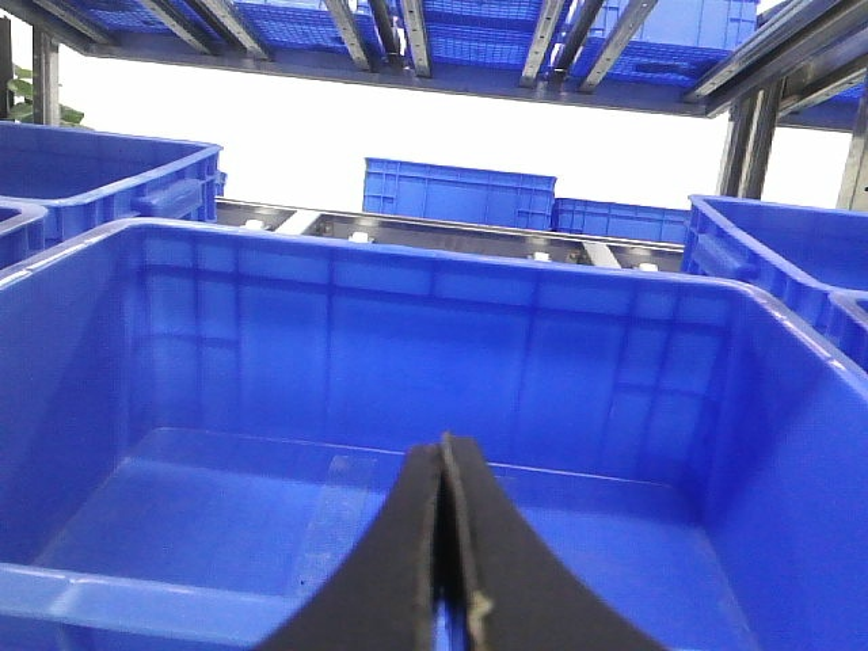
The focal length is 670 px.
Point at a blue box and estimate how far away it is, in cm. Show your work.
Position in the image: (404, 189)
Endpoints: (365, 184), (553, 204)
Apparent span = √((553 - 365)² + (204 - 184)²) = 189 px
True span ≈ 42.4 cm
Distance = focal length · true span / apparent span = 670 · 42.4 / 189 = 150.3 cm
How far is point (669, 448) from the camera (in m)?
0.484
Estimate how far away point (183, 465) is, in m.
0.465
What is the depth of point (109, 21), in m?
1.954
